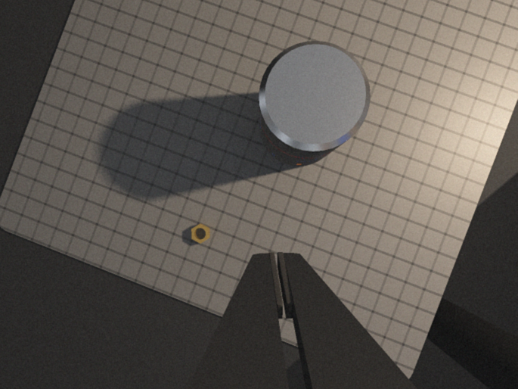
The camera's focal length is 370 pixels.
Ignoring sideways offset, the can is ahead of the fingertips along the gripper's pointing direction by 5.8 inches.
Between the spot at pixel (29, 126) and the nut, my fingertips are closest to the nut.
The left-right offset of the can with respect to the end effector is 1.4 inches to the right.
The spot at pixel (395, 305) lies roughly 10.8 inches from the fingertips.
